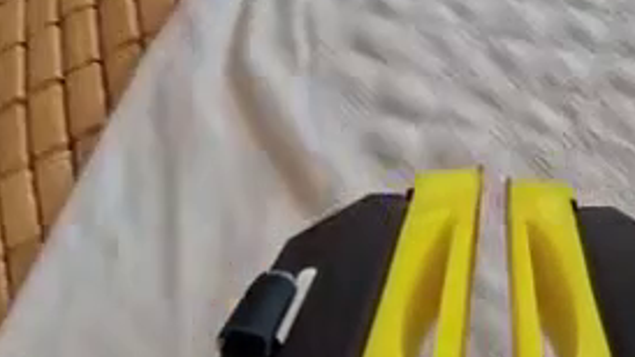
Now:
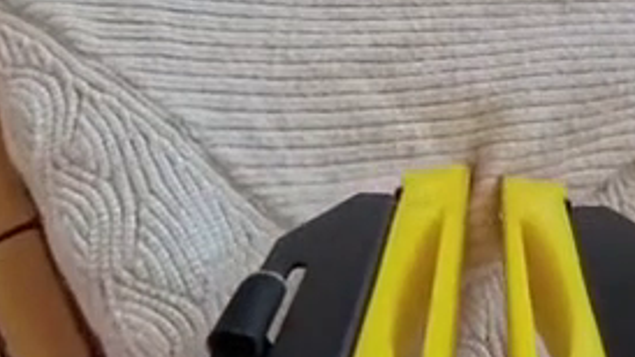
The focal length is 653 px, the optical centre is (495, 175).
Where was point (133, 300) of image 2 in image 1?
out of view
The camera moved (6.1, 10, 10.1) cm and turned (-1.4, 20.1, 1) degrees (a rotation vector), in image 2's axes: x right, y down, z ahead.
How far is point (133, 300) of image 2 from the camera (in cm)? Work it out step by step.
Same point in image 1: out of view, so can't triangulate
Depth: about 17.6 cm
